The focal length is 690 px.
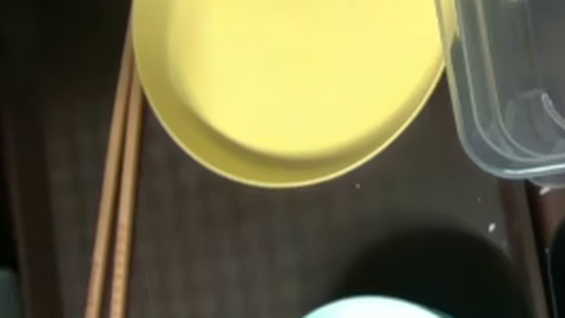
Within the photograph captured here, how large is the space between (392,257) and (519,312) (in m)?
0.067

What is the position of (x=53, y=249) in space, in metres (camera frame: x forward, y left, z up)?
(0.444, 0.134, -0.054)

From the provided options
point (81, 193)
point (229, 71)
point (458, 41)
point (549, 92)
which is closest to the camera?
point (458, 41)

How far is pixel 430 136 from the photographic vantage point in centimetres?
33.0

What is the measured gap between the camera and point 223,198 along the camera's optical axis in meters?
0.389

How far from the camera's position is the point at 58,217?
1.455 feet

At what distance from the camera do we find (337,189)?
1.162 ft

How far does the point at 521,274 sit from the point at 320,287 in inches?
4.12

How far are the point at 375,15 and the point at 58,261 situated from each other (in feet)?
0.798

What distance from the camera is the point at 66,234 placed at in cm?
44.0

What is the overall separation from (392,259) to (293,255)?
5.6 centimetres

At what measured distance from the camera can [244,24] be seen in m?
0.383

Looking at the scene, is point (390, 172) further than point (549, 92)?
Yes

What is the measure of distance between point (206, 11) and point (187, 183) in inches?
3.79

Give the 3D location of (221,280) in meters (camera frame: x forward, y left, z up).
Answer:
(0.388, 0.031, -0.066)

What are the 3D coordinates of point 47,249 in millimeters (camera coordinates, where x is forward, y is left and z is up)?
(446, 138, -54)

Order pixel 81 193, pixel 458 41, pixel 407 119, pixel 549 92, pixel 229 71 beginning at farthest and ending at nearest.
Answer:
pixel 81 193, pixel 229 71, pixel 407 119, pixel 549 92, pixel 458 41

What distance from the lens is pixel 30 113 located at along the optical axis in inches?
17.96

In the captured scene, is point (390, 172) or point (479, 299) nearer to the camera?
point (479, 299)

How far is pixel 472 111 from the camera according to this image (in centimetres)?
21.9

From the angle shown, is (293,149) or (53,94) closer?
(293,149)

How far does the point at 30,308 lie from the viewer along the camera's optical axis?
45.0 cm

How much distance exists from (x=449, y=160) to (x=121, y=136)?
7.77 inches
